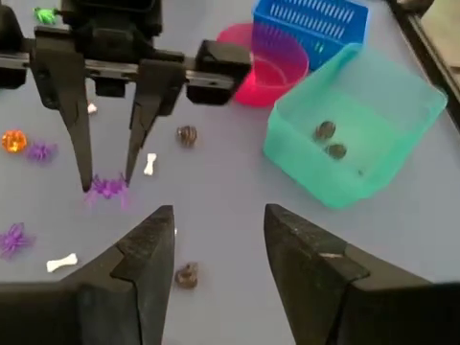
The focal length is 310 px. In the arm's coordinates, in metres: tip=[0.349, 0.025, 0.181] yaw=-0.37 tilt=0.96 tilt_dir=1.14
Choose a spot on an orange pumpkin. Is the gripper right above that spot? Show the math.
Orange pumpkin: pixel (12, 142)
Going straight down, the gripper lands at: (181, 315)
Error right in the picture: about -0.180 m
Error up in the picture: about 0.159 m
Picture right, in the arm's axes = (cos(yaw), sin(yaw)) = (cos(-0.37), sin(-0.37)) = (0.932, -0.362)
Picture up, in the arm's axes = (-sin(yaw), cos(yaw)) = (0.362, 0.932)
Move = error right * picture right + error up * picture up = -0.180 * (0.932, -0.362) + 0.159 * (0.362, 0.932) = (-0.110, 0.213) m
Goal = tip + move = (0.349, 0.025) + (-0.110, 0.213) = (0.239, 0.238) m
Length of the move = sqrt((-0.110)^2 + 0.213^2) = 0.240 m
Lined up (within 0.02 m)? 0.240 >= 0.02, so no
